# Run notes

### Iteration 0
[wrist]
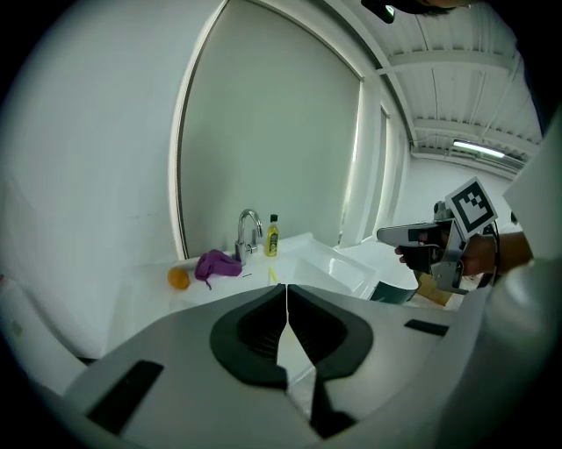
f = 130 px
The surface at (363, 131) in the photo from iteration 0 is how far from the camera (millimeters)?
1114
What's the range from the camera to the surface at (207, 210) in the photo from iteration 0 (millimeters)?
580

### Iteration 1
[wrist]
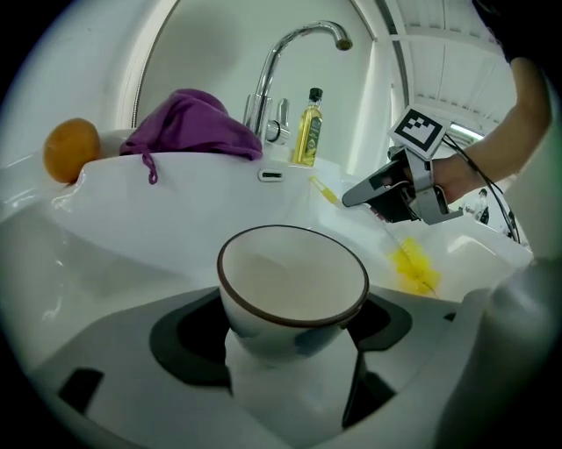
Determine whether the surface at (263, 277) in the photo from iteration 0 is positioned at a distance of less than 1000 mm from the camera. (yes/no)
Yes.

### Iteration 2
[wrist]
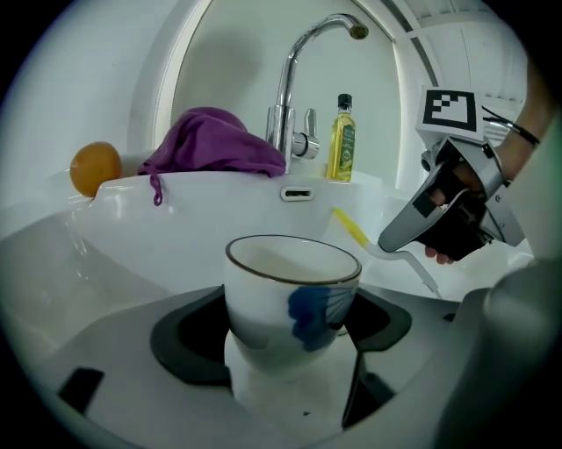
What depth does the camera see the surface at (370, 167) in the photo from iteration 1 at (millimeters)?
1103
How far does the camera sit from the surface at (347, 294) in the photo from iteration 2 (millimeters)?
69
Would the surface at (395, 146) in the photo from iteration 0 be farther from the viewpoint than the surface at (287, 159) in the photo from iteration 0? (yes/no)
Yes.
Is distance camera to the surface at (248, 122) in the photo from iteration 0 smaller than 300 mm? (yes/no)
No.
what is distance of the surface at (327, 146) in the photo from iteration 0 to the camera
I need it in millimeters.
922
